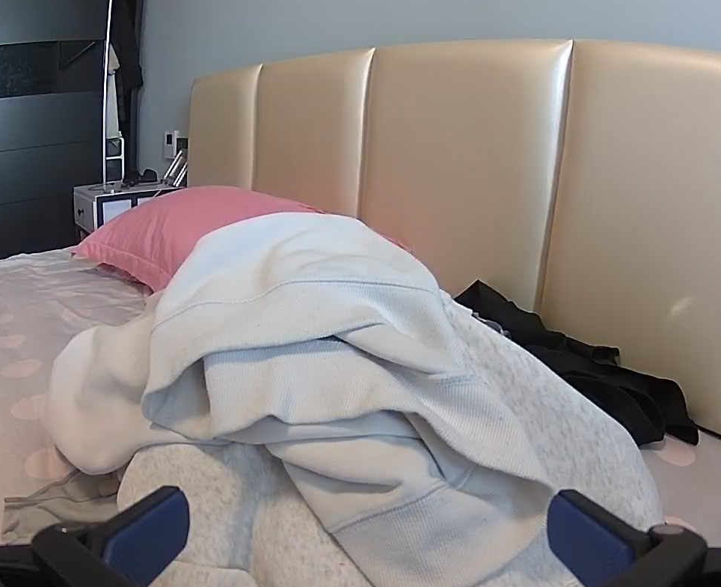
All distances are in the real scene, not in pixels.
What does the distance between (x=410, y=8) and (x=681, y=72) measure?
66.1cm

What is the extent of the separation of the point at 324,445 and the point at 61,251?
56.64 inches

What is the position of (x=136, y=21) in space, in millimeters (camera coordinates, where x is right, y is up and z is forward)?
(-1040, 1301, 2266)

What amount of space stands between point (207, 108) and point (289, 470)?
1.532m

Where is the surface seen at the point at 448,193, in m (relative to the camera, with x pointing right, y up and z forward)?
(0.165, 0.192, 1.052)

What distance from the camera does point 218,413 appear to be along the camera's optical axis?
0.401 m

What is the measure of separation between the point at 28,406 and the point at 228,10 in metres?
1.523

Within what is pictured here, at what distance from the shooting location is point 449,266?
1070 mm

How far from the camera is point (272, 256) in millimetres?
499

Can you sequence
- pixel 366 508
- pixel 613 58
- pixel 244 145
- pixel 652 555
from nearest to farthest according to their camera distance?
pixel 652 555 < pixel 366 508 < pixel 613 58 < pixel 244 145

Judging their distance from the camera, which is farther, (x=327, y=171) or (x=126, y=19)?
(x=126, y=19)

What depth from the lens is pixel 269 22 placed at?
1546 mm

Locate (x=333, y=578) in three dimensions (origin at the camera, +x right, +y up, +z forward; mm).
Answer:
(-19, -194, 350)

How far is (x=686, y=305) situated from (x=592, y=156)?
27.9cm

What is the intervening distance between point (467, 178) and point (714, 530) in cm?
72.7

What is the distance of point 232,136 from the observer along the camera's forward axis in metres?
1.564

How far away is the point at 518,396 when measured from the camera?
1.317 feet

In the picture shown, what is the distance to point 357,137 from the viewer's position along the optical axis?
1208 mm

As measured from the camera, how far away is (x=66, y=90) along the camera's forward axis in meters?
2.139

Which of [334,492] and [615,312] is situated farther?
[615,312]

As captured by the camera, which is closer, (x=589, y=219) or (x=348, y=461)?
(x=348, y=461)

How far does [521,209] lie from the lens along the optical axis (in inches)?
37.09

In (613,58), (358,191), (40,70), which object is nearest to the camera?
(613,58)
